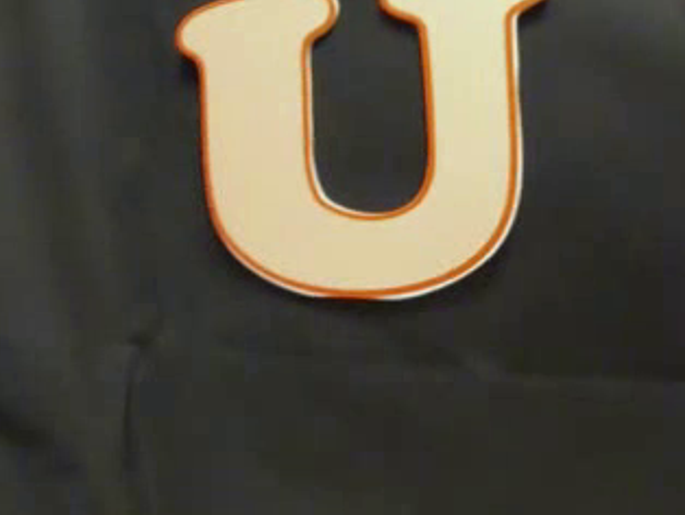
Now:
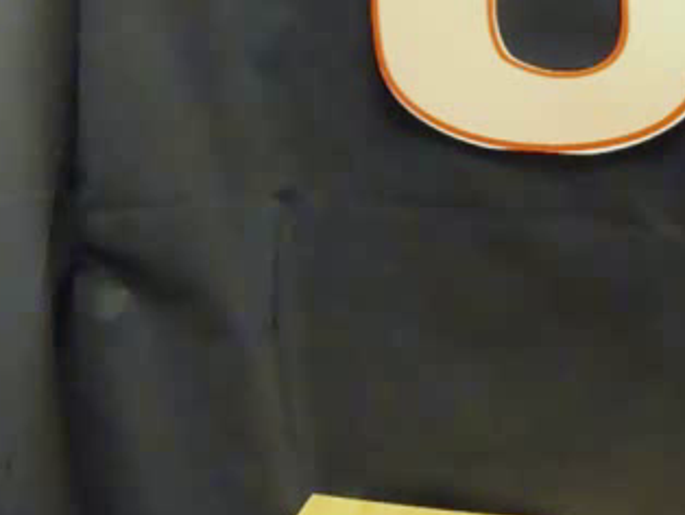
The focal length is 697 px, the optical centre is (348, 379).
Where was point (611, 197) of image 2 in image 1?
[430, 340]
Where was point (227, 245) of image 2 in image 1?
[77, 387]
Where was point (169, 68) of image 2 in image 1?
[21, 216]
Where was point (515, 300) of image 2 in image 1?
[343, 439]
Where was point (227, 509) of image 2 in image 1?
out of view
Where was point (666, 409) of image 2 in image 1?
out of view
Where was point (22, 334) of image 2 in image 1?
out of view
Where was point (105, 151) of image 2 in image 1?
out of view
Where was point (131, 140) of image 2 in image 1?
out of view
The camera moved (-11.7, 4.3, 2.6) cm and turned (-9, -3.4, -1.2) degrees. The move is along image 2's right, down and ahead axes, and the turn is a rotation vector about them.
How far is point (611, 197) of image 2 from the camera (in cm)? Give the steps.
Same point in image 1: (430, 340)
Lens distortion: too large to triangulate
Estimated depth ≈ 54.2 cm
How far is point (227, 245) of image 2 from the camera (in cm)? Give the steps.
Same point in image 1: (77, 387)
Lens distortion: too large to triangulate
Estimated depth ≈ 65.0 cm
